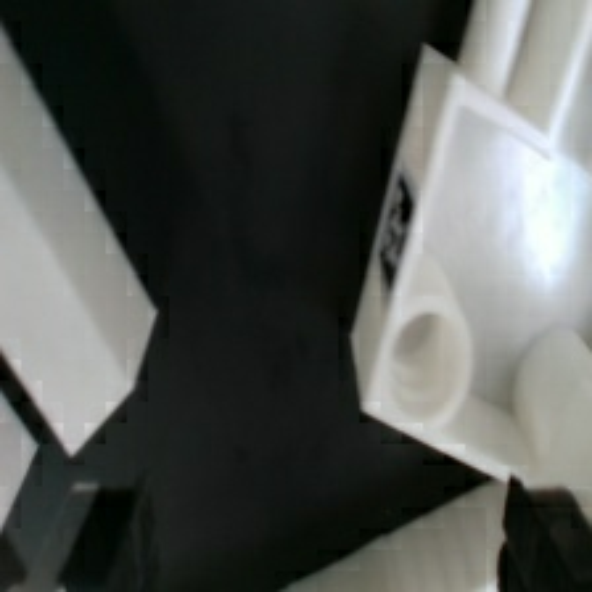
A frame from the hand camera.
Camera-to-spot at pixel (x=492, y=373) range? Use inches. 7.0 in
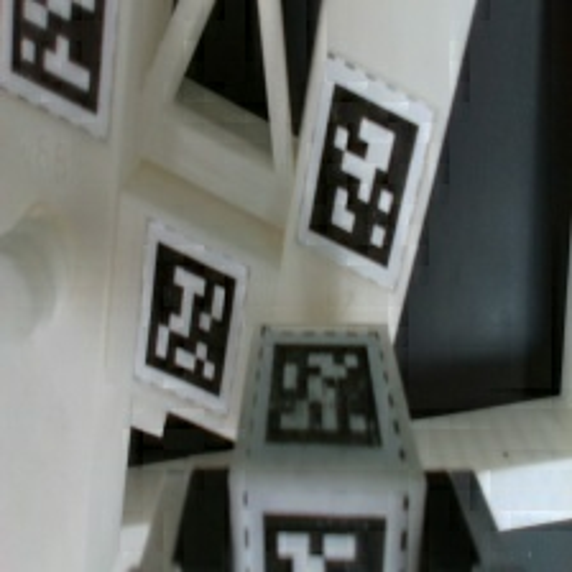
Camera-to-spot at pixel (x=376, y=307) range? Use inches. 4.0 in
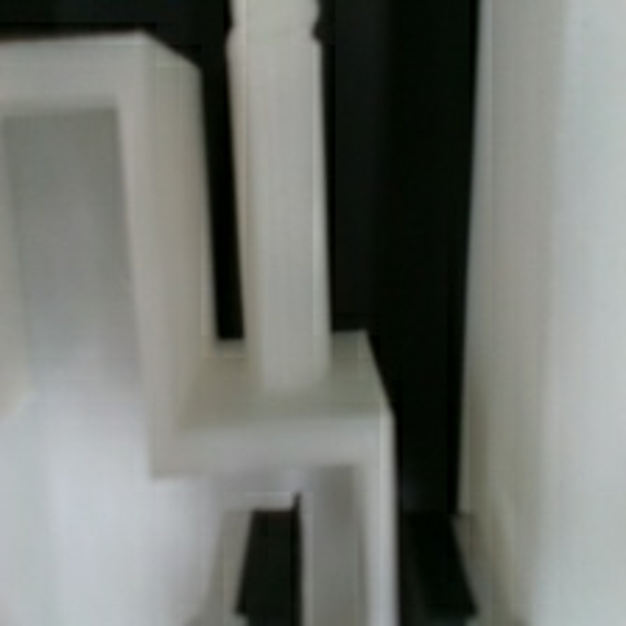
Camera-to-spot at pixel (x=409, y=177) range? Use inches. 3.5 in
